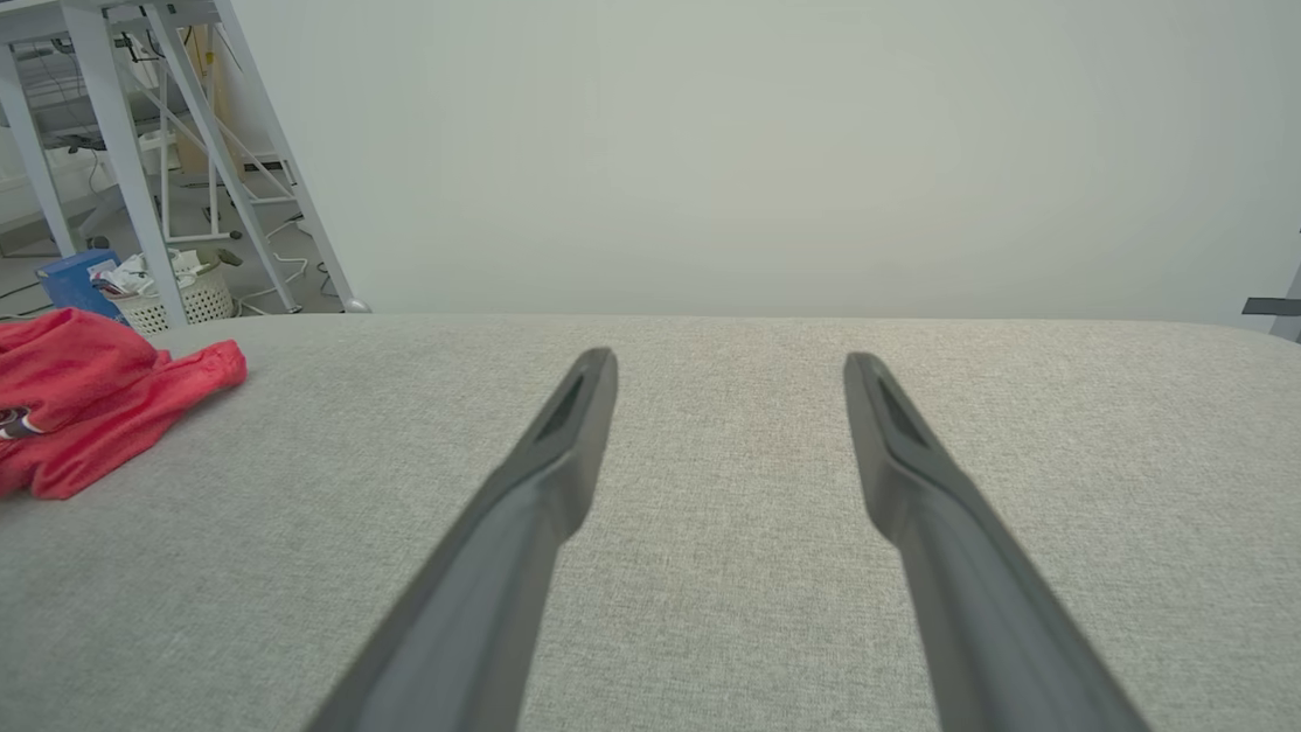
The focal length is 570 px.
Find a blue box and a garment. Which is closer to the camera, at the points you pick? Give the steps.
Blue box: pixel (64, 273), depth ≈ 131.5 cm
Garment: pixel (75, 394), depth ≈ 33.6 cm
Compare the depths: 33.6 < 131.5
Closer: garment
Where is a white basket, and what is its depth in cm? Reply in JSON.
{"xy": [204, 297], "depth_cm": 132.2}
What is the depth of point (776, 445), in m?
0.325
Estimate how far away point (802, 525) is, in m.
0.274
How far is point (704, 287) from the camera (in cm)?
70.4
